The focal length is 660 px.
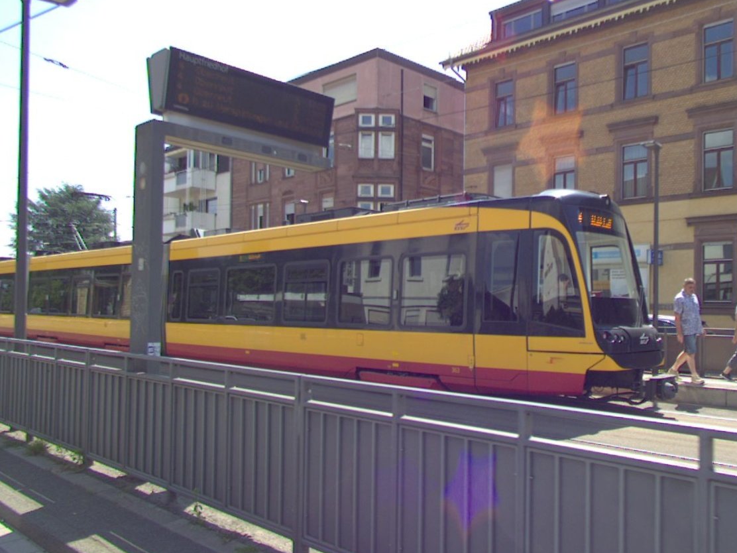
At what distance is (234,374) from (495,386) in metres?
8.10

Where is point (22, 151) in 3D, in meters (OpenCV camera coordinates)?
(-3.59, -1.27, 7.35)

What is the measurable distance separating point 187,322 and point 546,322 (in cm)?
1022

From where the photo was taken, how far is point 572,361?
30.3 feet

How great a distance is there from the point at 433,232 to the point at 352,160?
984 inches

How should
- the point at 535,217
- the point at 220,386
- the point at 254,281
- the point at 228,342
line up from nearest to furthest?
the point at 535,217
the point at 220,386
the point at 228,342
the point at 254,281

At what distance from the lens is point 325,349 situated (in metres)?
13.0

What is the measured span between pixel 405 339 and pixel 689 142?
1616 centimetres

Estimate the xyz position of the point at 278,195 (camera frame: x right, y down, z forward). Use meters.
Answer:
(-5.29, -4.69, 40.48)

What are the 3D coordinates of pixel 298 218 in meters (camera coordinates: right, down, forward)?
(-1.49, -1.22, 14.69)

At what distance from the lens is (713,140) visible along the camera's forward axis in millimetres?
24349

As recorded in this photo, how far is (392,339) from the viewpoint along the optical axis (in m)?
11.6

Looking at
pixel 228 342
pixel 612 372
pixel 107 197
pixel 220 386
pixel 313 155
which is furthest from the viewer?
pixel 107 197

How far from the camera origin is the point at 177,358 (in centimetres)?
1752

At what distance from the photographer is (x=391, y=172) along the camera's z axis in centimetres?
3417

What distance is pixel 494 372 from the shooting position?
1003cm

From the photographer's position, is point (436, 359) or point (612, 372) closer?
point (612, 372)

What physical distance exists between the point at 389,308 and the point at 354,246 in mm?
1351

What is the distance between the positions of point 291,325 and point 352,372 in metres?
2.13

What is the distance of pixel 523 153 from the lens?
90.1 ft

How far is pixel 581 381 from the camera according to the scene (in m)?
9.16

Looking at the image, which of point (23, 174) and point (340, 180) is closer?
point (23, 174)

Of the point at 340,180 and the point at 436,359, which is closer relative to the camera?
the point at 436,359
